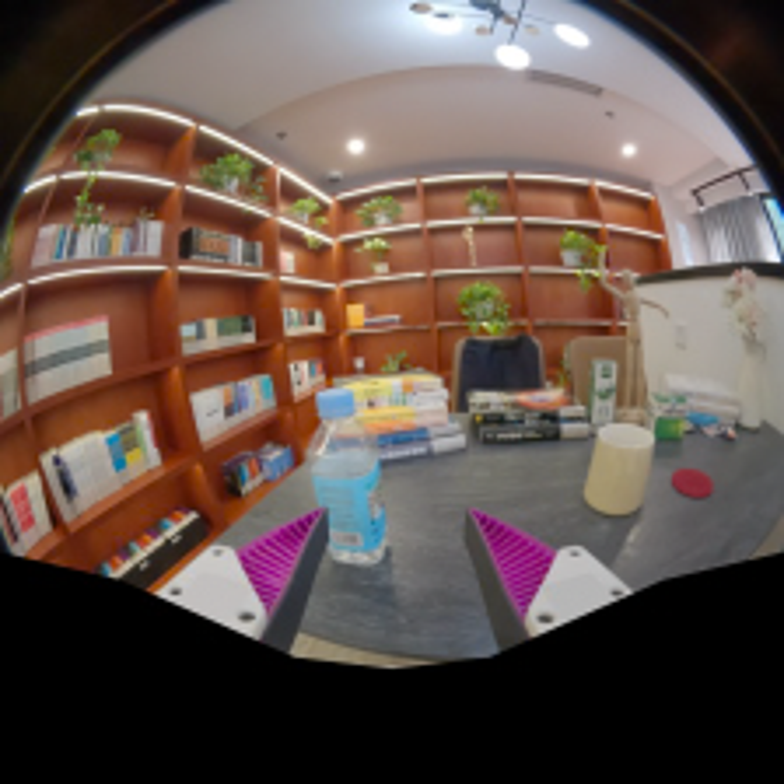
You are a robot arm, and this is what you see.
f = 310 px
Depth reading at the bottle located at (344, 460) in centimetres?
23.7 cm

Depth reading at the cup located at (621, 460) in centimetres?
24.9 cm

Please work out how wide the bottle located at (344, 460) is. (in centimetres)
5.6 cm

